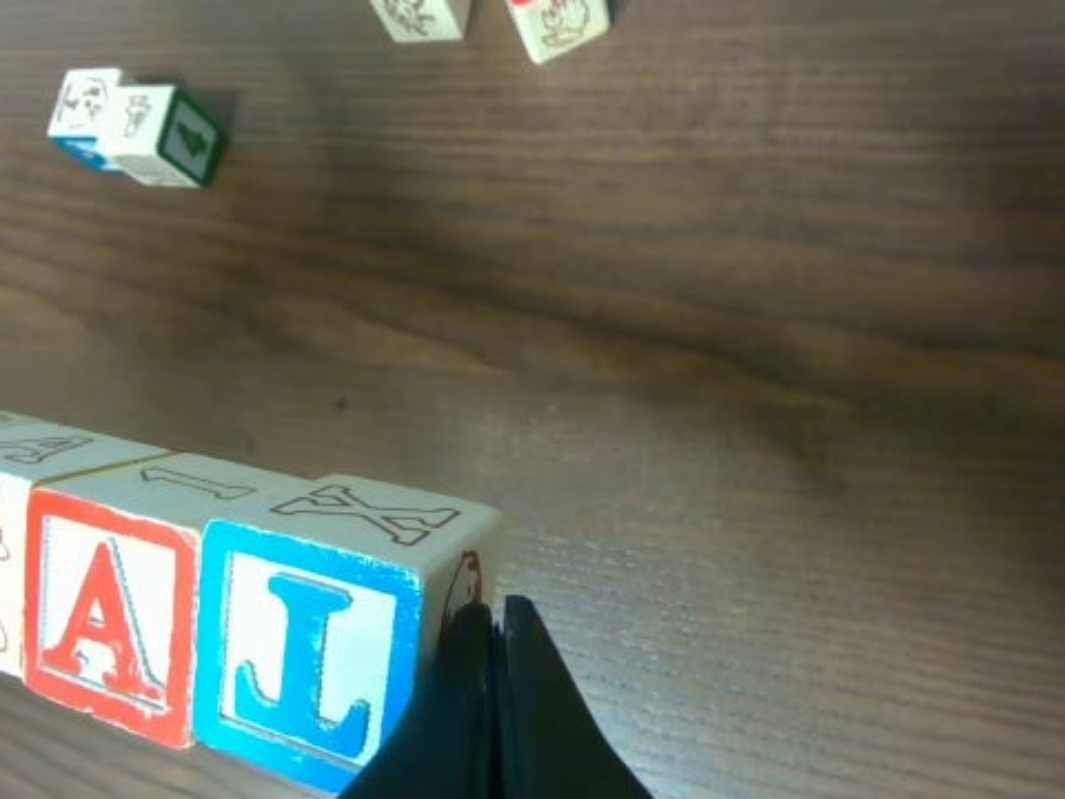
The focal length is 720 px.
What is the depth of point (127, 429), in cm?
28.1
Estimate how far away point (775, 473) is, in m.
0.207
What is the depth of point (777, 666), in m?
0.196
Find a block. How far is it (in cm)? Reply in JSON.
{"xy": [342, 564], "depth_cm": 8.2}
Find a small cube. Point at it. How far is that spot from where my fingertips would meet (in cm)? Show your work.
Where the fingertips would meet: pixel (475, 661), depth ≈ 9.5 cm
Small cube: pixel (160, 143), depth ≈ 27.0 cm
Forward = object depth - fingertip depth = 27.0 - 9.5 = 17.5 cm
Right of the fingertips ≈ -11.9 cm
Down from the fingertips ≈ -13.0 cm
Distance = √(forward² + right² + down²) = √(17.5² + (-11.9)² + (-13.0)²) = 24.8 cm
